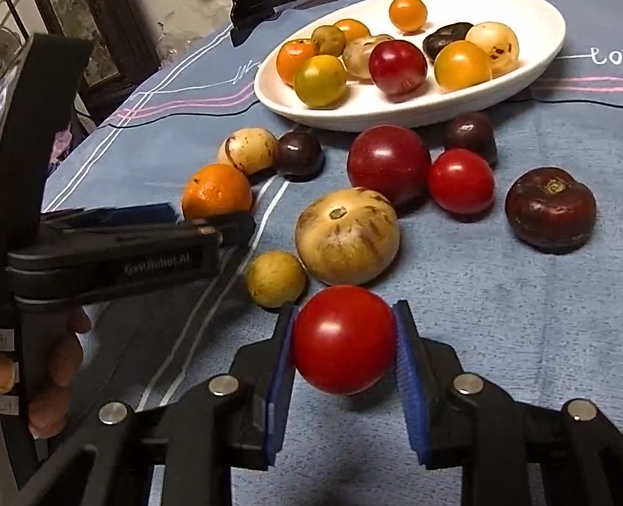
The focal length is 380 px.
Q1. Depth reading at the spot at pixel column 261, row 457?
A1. 67 millimeters

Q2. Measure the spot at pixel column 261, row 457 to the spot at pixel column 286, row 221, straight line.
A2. 157 millimeters

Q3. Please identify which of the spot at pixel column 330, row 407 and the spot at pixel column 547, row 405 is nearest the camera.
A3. the spot at pixel column 547, row 405

